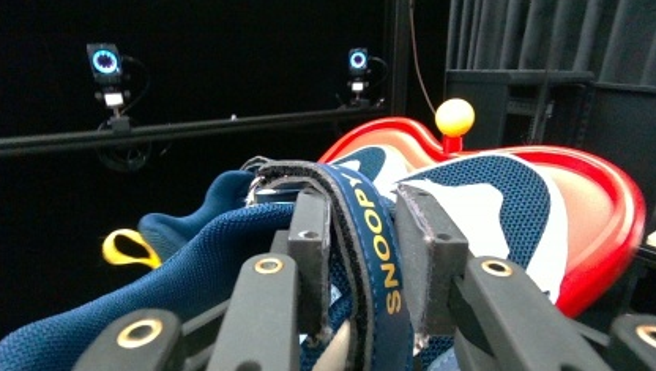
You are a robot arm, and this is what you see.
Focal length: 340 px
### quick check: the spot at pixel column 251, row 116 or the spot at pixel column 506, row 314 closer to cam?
The spot at pixel column 506, row 314

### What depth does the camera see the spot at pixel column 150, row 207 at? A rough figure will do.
44 in

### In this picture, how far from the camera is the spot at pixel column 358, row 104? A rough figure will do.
54 in

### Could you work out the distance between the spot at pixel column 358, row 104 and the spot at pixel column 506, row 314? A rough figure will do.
54 in

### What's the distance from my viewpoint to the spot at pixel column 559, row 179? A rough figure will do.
10 in

